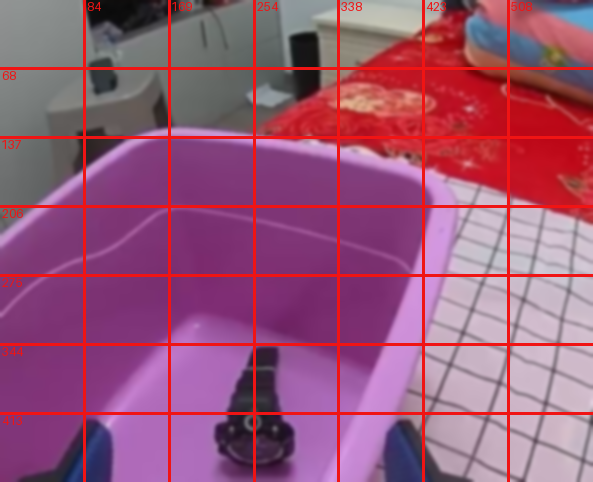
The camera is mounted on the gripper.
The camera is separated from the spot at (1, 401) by 0.277 metres.
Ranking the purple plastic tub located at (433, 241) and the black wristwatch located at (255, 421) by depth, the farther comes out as the black wristwatch.
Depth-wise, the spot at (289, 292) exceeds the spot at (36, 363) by 0.099 metres.
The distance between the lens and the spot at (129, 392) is 0.394 metres.
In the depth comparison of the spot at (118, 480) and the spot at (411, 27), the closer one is the spot at (118, 480).
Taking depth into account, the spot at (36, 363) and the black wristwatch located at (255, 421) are 0.159 metres apart.
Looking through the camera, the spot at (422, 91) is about 0.947 metres away.
